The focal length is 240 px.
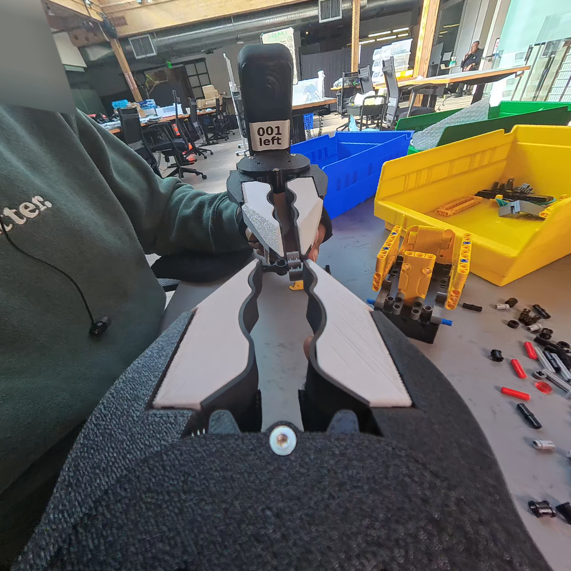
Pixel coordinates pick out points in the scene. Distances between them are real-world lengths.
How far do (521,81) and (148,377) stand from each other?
647.9 cm

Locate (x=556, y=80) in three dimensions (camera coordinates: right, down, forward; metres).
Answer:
(4.062, -3.080, 3.593)

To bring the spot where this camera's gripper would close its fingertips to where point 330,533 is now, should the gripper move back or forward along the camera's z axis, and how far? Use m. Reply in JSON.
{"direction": "back", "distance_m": 0.113}

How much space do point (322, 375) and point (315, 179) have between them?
0.632ft

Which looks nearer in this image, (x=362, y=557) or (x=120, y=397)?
(x=362, y=557)

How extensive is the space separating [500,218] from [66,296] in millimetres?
557

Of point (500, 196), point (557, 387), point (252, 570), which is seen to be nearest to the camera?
point (252, 570)

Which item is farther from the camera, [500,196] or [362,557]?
[500,196]

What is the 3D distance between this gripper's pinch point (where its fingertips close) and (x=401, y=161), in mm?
319

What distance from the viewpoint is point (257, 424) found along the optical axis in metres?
0.191

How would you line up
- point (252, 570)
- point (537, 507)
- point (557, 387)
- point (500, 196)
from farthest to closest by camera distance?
point (500, 196)
point (557, 387)
point (537, 507)
point (252, 570)

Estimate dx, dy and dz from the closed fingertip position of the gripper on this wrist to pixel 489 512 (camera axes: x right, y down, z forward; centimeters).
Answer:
(3.8, 5.7, -10.8)

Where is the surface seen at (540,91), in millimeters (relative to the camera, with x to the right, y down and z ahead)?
(4041, -3071, 3792)

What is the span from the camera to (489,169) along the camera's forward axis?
1.415ft

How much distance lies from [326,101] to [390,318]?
2.841 m

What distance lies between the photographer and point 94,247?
231mm

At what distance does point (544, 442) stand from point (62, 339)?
34.8 cm

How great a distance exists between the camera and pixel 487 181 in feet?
1.460

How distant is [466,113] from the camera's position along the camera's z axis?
47.4 centimetres

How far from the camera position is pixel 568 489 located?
14.0 centimetres

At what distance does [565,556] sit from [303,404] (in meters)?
0.153

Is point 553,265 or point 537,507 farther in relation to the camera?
point 553,265

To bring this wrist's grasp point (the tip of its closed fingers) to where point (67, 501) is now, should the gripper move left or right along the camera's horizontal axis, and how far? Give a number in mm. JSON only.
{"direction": "left", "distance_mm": 42}

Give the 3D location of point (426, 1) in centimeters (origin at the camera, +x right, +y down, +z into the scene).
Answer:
(216.3, -436.8, 367.9)

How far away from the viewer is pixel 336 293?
10.4cm

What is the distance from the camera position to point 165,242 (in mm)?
385

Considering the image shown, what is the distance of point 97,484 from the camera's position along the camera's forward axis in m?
0.048
